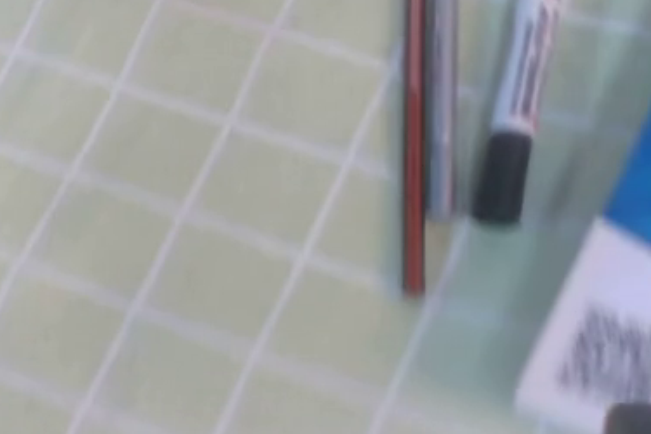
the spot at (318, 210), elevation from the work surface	0.0 cm
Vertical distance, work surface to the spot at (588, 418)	3.0 cm
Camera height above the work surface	33.5 cm
